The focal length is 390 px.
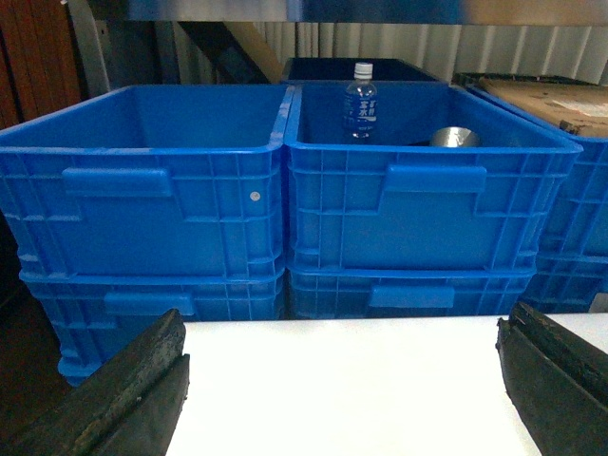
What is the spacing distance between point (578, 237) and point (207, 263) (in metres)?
0.47

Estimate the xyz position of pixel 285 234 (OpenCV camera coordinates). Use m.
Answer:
(-0.031, -0.003, 0.476)

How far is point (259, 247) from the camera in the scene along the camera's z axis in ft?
1.40

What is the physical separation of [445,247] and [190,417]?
1.073 ft

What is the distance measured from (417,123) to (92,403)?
79.8 cm

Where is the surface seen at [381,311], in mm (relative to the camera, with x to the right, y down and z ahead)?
(91, 97, 496)

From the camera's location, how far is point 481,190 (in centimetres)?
39.9

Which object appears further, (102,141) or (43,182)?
(102,141)

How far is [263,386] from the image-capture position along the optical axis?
38.6 cm

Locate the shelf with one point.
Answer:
[286, 9]

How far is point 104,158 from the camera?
36.7 centimetres

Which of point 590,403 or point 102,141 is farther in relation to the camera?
point 102,141

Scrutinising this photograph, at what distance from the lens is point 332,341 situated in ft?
1.43

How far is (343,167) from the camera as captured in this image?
1.304ft

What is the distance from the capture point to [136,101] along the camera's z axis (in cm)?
70.3

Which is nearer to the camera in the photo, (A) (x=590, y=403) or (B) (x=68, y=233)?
(A) (x=590, y=403)

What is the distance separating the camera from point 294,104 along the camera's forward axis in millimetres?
568

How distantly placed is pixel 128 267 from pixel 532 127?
51.5 centimetres
